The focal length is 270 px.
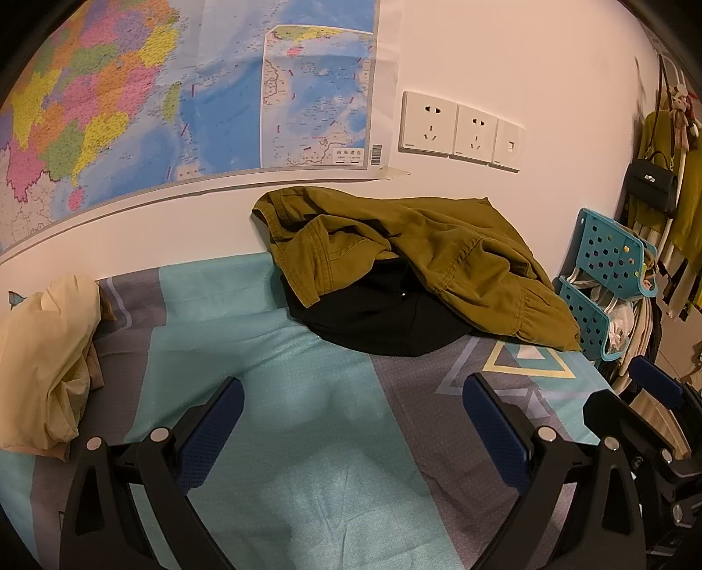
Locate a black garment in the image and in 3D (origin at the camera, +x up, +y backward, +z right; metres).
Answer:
[373,315], at (-0.019, -0.273, 0.021)

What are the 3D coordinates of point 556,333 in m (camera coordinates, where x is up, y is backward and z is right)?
(-0.050, -0.285, 0.274)

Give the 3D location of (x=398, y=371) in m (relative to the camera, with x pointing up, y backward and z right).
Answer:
(-0.074, -0.260, 0.046)

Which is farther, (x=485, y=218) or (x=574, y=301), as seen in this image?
(x=574, y=301)

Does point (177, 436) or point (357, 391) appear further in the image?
point (357, 391)

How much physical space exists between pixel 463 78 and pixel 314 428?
0.478 metres

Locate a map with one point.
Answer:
(154,101)

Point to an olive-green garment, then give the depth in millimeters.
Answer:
(417,254), 293 millimeters

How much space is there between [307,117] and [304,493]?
14.87 inches

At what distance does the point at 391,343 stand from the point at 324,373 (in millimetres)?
74

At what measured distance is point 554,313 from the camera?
29.1 centimetres

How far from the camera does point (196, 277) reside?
316mm

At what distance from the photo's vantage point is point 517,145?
1.186 ft

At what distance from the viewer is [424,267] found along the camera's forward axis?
280mm

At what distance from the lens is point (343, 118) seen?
28.4 cm

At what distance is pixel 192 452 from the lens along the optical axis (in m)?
0.061

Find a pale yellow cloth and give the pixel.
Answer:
[48,359]

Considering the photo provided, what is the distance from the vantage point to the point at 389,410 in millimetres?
221

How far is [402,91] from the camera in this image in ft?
0.911

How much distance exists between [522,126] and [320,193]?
39.2cm

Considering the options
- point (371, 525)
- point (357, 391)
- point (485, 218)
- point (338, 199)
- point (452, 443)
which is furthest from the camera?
point (485, 218)
